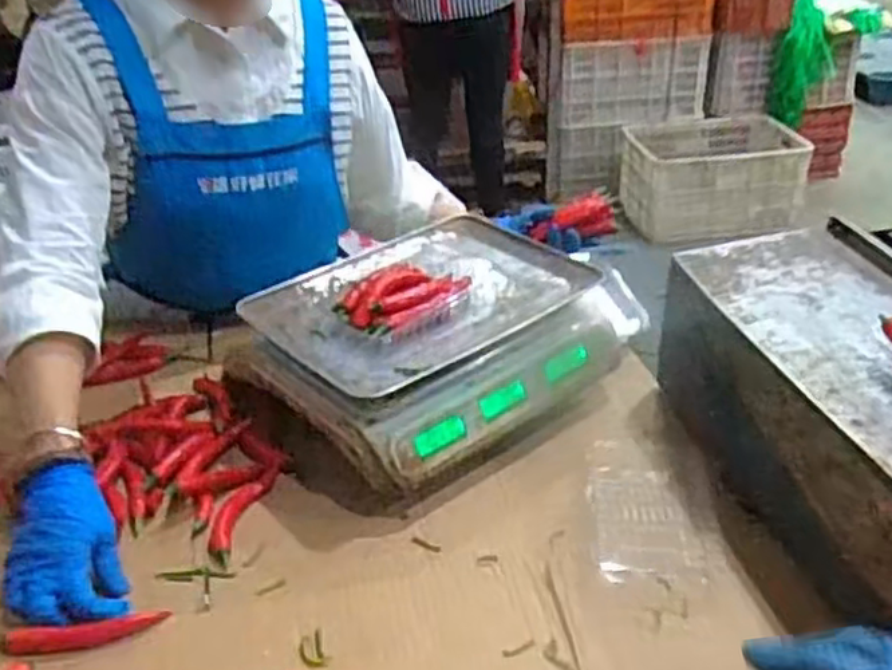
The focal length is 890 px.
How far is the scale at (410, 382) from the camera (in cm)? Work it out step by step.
Edge pixels: (297, 462), (609, 269)
Physical size ~ 40.1 cm
Size in pixels = sqrt((609 - 297)**2 + (462 - 269)**2) = 367 px
Distance from the camera = focal length * physical size / size in pixels = 890 * 40.1 / 367 = 97.2 cm
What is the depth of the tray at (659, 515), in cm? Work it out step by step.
Edge pixels: (622, 440), (622, 583)
Physical size ~ 12.6 cm
Size in pixels = 583 - 440 = 143 px
Distance from the camera = focal length * physical size / size in pixels = 890 * 12.6 / 143 = 78.4 cm
